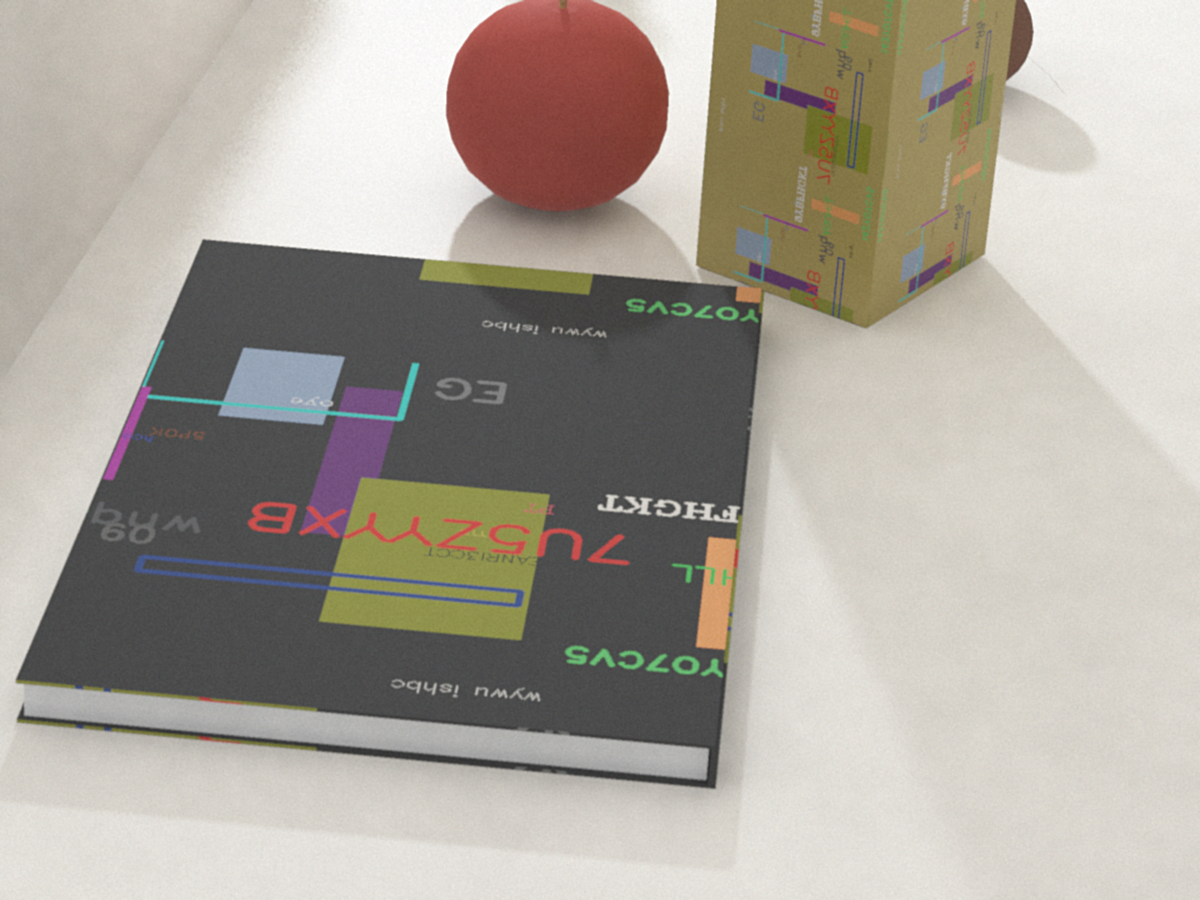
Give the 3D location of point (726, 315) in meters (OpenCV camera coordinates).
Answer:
(0.037, -0.039, 1.037)

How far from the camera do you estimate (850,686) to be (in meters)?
0.888

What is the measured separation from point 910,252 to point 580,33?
122 millimetres

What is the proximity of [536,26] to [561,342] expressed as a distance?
12.3 cm

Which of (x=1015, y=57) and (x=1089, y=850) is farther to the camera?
(x=1015, y=57)

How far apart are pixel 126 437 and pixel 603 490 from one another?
12.9 cm

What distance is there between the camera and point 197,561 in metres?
0.899

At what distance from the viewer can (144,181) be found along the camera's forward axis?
1.123 metres

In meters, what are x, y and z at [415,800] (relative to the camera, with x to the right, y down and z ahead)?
(-0.043, 0.082, 0.834)

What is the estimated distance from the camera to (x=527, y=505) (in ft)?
3.063

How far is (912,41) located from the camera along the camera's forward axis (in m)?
1.024

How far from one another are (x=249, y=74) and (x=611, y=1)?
0.486ft

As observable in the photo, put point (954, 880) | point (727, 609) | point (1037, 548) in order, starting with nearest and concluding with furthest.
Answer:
point (954, 880), point (727, 609), point (1037, 548)

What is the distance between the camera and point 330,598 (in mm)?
887

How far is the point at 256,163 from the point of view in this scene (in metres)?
1.140

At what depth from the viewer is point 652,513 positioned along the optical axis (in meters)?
0.934

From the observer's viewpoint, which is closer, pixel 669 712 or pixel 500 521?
pixel 669 712
